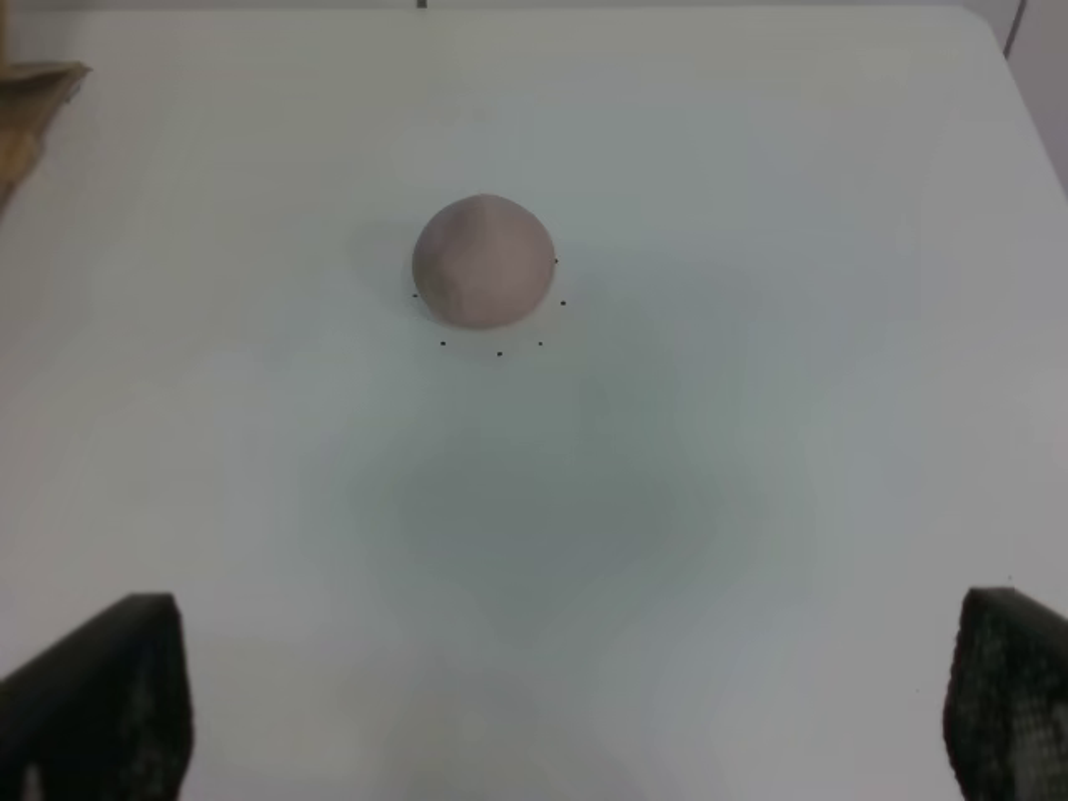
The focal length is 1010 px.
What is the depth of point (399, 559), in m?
0.421
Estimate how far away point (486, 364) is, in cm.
49.0
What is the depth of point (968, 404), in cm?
48.0
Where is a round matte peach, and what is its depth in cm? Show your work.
Pixel: (484, 261)
Edges: (417, 284), (551, 239)
Span in the image = √((551 − 417)² + (284 − 239)²) = 141 px
True span ≈ 7.1 cm
Depth = focal length × true span ÷ span in the image = 1010 × 7.1 ÷ 141 = 50.9 cm
